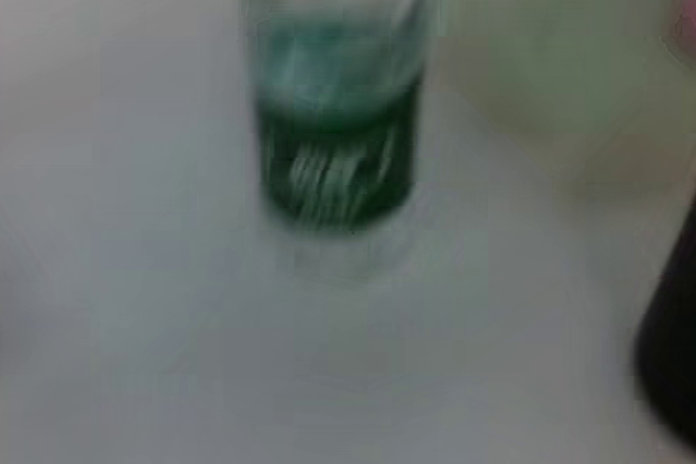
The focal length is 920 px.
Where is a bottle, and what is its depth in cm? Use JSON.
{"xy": [335, 8], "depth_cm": 26.9}
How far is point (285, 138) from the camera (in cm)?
30.9
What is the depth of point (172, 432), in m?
0.324
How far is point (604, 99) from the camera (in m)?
0.401
